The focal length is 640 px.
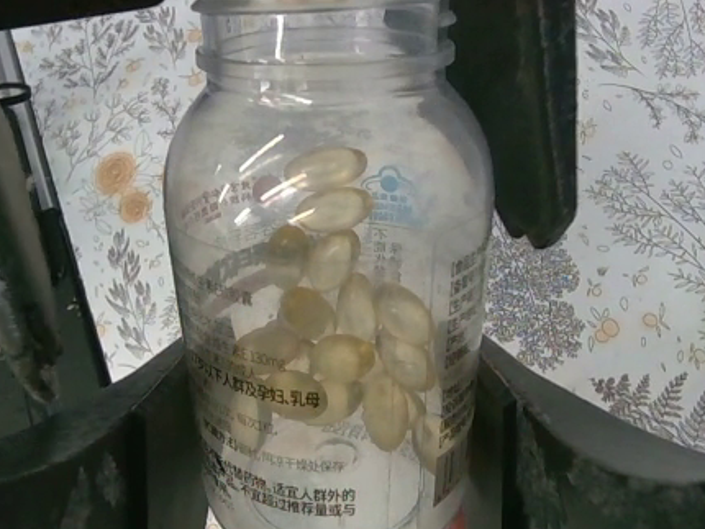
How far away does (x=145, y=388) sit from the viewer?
0.328ft

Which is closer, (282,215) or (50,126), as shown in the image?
(282,215)

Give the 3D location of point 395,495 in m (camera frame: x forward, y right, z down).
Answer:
(0.100, 0.007, 0.036)

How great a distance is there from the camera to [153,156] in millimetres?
532

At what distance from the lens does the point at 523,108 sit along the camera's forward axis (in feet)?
0.338

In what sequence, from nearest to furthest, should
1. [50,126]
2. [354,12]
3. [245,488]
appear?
1. [354,12]
2. [245,488]
3. [50,126]

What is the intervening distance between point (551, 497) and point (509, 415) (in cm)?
2.0

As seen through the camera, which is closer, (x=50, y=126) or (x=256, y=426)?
(x=256, y=426)

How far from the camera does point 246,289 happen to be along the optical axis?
0.086 meters

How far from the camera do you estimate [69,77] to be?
585 millimetres

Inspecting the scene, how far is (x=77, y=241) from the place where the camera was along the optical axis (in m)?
0.521

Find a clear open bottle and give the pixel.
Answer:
(332, 266)

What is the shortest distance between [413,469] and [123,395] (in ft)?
0.151

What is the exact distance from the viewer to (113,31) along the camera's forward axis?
59.2 cm

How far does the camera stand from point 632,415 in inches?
15.16

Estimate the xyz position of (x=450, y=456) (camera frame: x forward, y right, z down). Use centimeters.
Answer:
(10.5, 1.6, 3.1)

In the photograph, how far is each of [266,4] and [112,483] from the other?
0.202 feet

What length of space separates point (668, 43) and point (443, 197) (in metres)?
0.451
